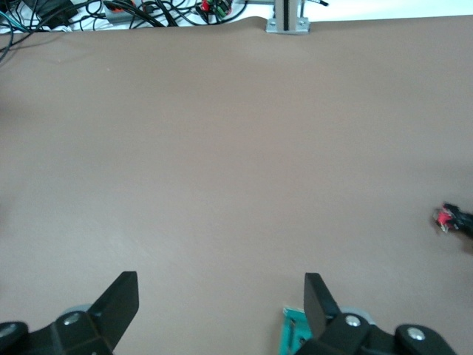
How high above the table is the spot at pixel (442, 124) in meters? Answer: 0.000 m
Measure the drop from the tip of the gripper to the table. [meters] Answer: 0.207 m
